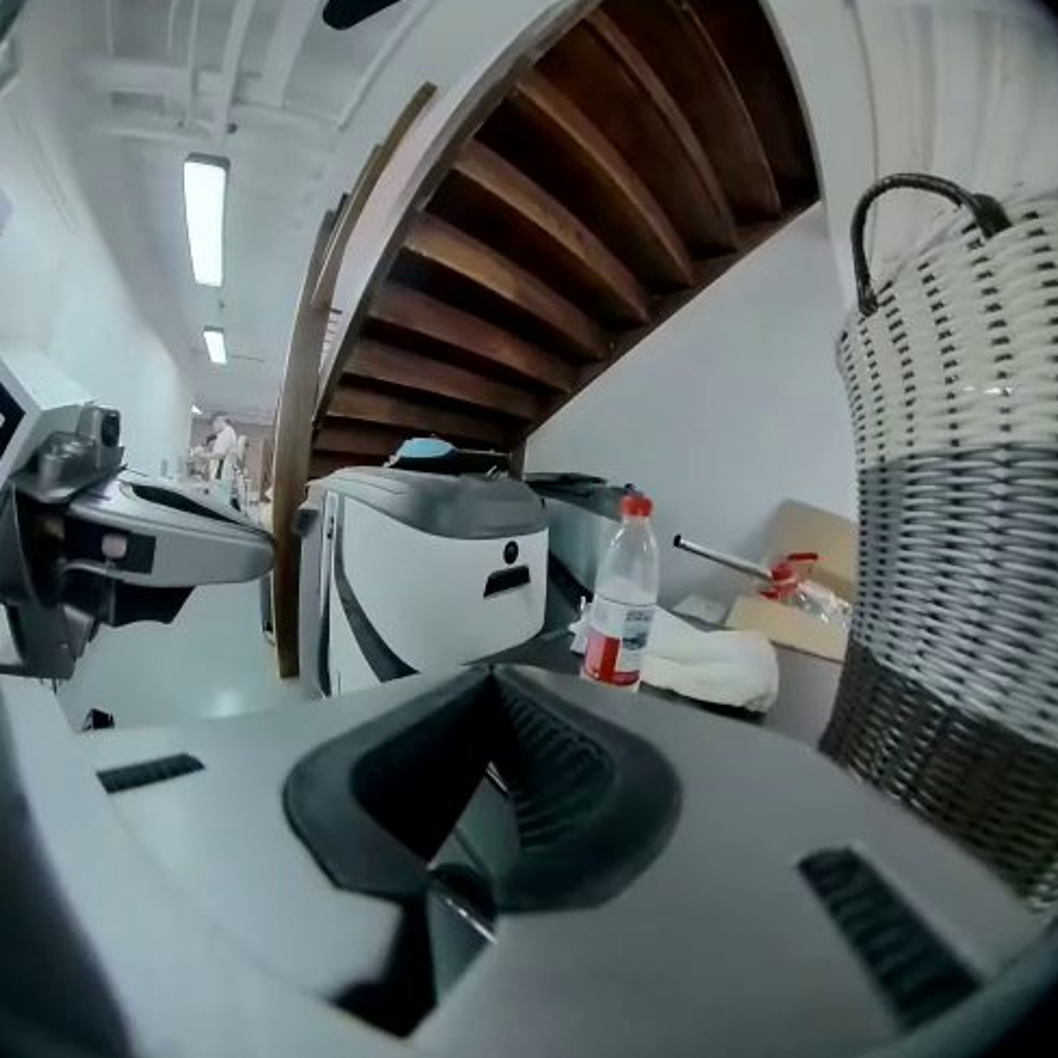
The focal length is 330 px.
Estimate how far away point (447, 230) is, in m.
0.89
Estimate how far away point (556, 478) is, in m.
1.24
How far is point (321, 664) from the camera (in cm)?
73.8
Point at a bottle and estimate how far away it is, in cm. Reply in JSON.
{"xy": [625, 586], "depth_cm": 29.8}
